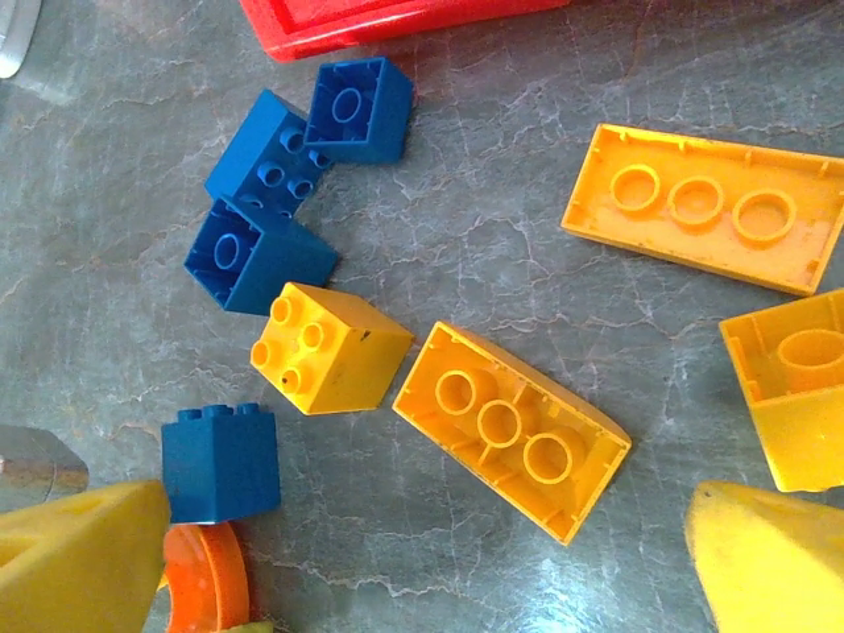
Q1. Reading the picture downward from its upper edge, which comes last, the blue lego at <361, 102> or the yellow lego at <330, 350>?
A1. the yellow lego

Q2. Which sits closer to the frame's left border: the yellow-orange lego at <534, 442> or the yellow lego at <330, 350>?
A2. the yellow lego

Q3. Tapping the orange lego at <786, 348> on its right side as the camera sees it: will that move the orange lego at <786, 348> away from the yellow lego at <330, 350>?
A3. no

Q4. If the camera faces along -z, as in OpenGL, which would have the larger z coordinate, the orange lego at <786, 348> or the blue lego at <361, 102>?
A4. the orange lego

